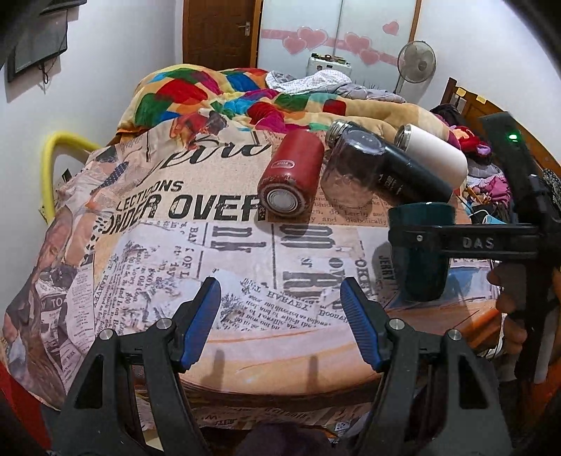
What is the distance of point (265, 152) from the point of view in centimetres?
31.9

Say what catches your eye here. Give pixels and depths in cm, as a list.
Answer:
- black flask (403, 172): 24.7 cm
- colourful quilt (217, 95): 67.0 cm
- red flask (293, 175): 20.1 cm
- white flask (435, 154): 26.8 cm
- newspaper-print cloth (245, 267): 20.3 cm

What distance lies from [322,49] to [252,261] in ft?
7.030

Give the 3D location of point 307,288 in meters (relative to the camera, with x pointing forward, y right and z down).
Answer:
(0.193, 0.024, 0.058)

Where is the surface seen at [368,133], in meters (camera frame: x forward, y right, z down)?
(0.230, 0.106, -0.113)

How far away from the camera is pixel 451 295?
0.192 metres

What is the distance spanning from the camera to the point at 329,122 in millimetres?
616

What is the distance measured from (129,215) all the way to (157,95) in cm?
50.2

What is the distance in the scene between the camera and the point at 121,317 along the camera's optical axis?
0.153 m

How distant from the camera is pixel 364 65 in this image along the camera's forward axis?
1558 mm

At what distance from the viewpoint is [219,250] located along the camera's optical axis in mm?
212

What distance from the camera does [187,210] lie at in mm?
243

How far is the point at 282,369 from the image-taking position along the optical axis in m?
0.147

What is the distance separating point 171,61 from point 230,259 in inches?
109.23

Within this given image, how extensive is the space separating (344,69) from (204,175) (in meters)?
1.747

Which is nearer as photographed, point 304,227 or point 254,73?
point 304,227

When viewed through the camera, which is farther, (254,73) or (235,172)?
(254,73)

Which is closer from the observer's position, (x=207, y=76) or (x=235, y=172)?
(x=235, y=172)
